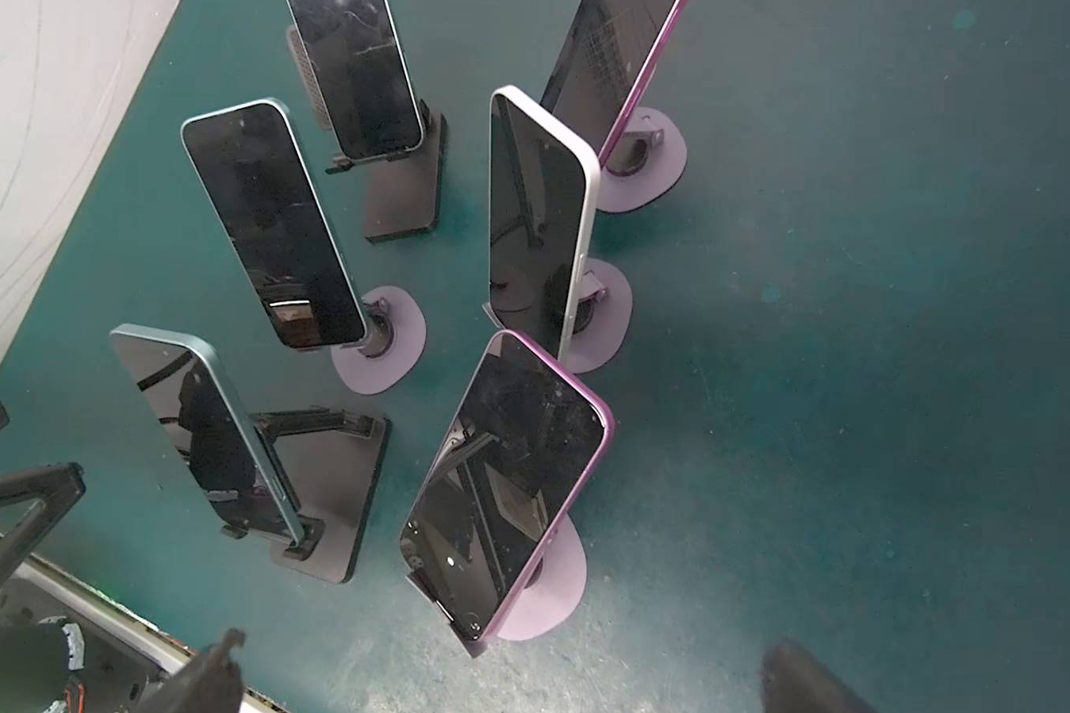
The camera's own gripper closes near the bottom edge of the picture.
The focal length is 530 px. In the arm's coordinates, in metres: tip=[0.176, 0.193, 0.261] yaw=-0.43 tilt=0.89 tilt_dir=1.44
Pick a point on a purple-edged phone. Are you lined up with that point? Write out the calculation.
Purple-edged phone: pixel (530, 433)
Going straight down, the gripper lands at: (643, 611)
Gap right in the image ~ -0.029 m
Gap up in the image ~ 0.073 m
Image right, in the arm's axes = (cos(yaw), sin(yaw)) = (cos(-0.43), sin(-0.43)) = (0.909, -0.417)
Image up, in the arm's axes = (-sin(yaw), cos(yaw)) = (0.417, 0.909)
Move = gap right * image right + gap up * image up = -0.029 * (0.909, -0.417) + 0.073 * (0.417, 0.909) = (0.004, 0.078) m
New position = tip + move = (0.176, 0.193) + (0.004, 0.078) = (0.180, 0.271) m
Length of the move = sqrt(0.004**2 + 0.078**2) = 0.078 m
Lined up (within 0.02 m)? 0.078 >= 0.02, so no
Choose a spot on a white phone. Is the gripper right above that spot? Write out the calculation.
White phone: pixel (546, 169)
Going straight down, the gripper lands at: (643, 611)
Gap right in the image ~ -0.008 m
Gap up in the image ~ 0.175 m
Image right, in the arm's axes = (cos(yaw), sin(yaw)) = (cos(-0.43), sin(-0.43)) = (0.909, -0.417)
Image up, in the arm's axes = (-sin(yaw), cos(yaw)) = (0.417, 0.909)
Move = gap right * image right + gap up * image up = -0.008 * (0.909, -0.417) + 0.175 * (0.417, 0.909) = (0.066, 0.162) m
New position = tip + move = (0.176, 0.193) + (0.066, 0.162) = (0.242, 0.355) m
Length of the move = sqrt(0.066**2 + 0.162**2) = 0.175 m
Lined up (within 0.02 m)? 0.175 >= 0.02, so no
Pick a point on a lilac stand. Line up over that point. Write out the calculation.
Lilac stand: pixel (630, 192)
Going straight down, the gripper lands at: (643, 611)
Gap right in the image ~ 0.018 m (measured parallel to the ground, though from here the point appears left of the landing spot)
Gap up in the image ~ 0.267 m
Image right, in the arm's axes = (cos(yaw), sin(yaw)) = (cos(-0.43), sin(-0.43)) = (0.909, -0.417)
Image up, in the arm's axes = (-sin(yaw), cos(yaw)) = (0.417, 0.909)
Move = gap right * image right + gap up * image up = 0.018 * (0.909, -0.417) + 0.267 * (0.417, 0.909) = (0.128, 0.235) m
New position = tip + move = (0.176, 0.193) + (0.128, 0.235) = (0.304, 0.428) m
Length of the move = sqrt(0.128**2 + 0.235**2) = 0.268 m
Lined up before the move (within 0.02 m)? 0.268 >= 0.02, so no
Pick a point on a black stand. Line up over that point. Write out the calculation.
Black stand: pixel (403, 198)
Going straight down, the gripper lands at: (643, 611)
Gap right in the image ~ -0.168 m
Gap up in the image ~ 0.306 m
Image right, in the arm's axes = (cos(yaw), sin(yaw)) = (cos(-0.43), sin(-0.43)) = (0.909, -0.417)
Image up, in the arm's axes = (-sin(yaw), cos(yaw)) = (0.417, 0.909)
Move = gap right * image right + gap up * image up = -0.168 * (0.909, -0.417) + 0.306 * (0.417, 0.909) = (-0.025, 0.348) m
New position = tip + move = (0.176, 0.193) + (-0.025, 0.348) = (0.151, 0.541) m
Length of the move = sqrt((-0.025)**2 + 0.348**2) = 0.349 m
Lined up before the move (within 0.02 m)? 0.349 >= 0.02, so no
